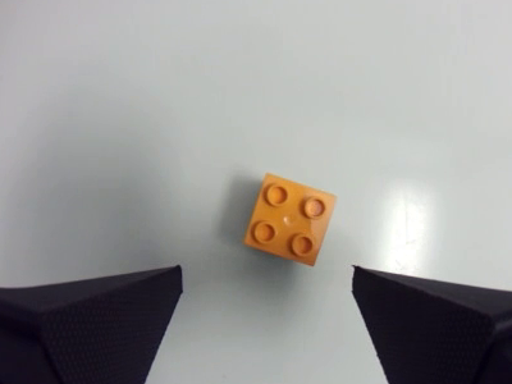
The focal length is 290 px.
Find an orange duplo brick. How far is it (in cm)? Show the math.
Pixel: (287, 228)
Edge pixels: (255, 208), (325, 232)
Size in pixels = sqrt((325 - 255)^2 + (232 - 208)^2) = 74 px
True size ≈ 3.1 cm
Depth = focal length * true size / size in pixels = 290 * 3.1 / 74 = 12.1 cm
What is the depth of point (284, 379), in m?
0.15
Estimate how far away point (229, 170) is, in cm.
16.0
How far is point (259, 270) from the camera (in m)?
0.16
